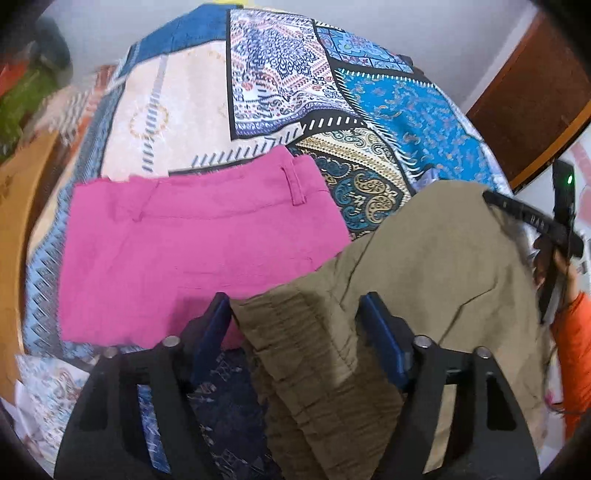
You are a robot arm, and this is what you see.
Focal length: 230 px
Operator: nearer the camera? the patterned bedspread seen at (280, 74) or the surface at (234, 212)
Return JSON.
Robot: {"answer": "surface at (234, 212)"}
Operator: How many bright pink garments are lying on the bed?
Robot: Just one.
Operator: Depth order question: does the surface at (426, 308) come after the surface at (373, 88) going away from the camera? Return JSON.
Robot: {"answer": false}
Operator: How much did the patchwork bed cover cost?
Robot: The photo doesn't show what the bed cover cost, so I can't tell.
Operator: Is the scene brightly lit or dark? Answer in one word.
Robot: Bright
